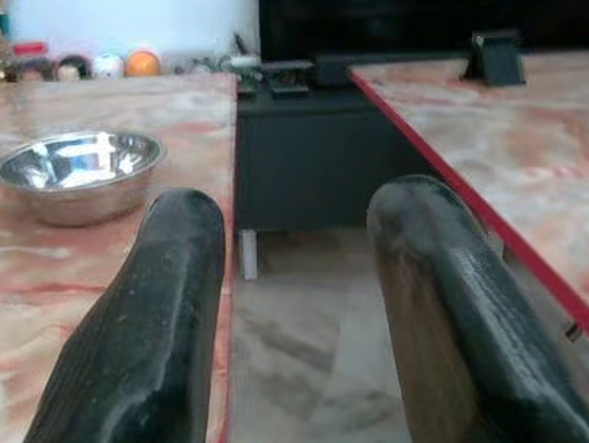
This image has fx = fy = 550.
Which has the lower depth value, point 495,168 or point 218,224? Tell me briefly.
Between point 218,224 and point 495,168, the nearer to the camera turns out to be point 218,224.

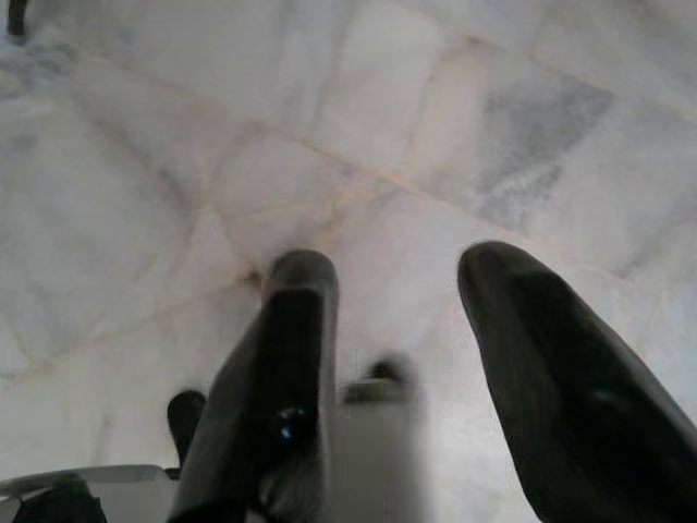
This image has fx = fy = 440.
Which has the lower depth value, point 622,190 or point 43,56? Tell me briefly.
Between point 43,56 and point 622,190, the nearer to the camera turns out to be point 622,190.

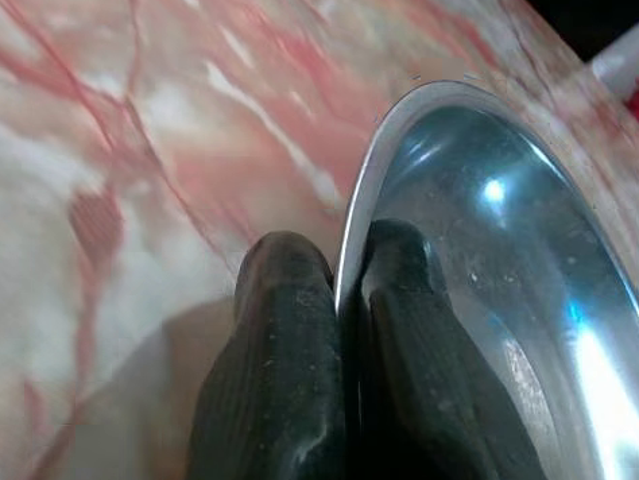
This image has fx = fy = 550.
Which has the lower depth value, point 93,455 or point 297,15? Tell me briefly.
Between point 297,15 and point 93,455, the nearer to the camera turns out to be point 93,455.

